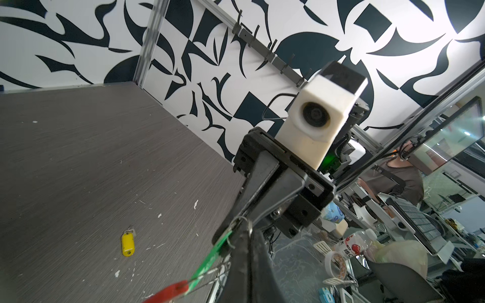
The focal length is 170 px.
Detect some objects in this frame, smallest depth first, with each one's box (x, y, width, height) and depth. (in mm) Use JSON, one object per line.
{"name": "yellow padlock", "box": [121, 229, 15, 28], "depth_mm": 368}
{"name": "tape roll", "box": [325, 251, 22, 29], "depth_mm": 684}
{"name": "white plastic bottle", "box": [332, 229, 45, 30], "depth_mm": 699}
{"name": "gray chair", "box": [367, 260, 76, 43], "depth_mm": 1052}

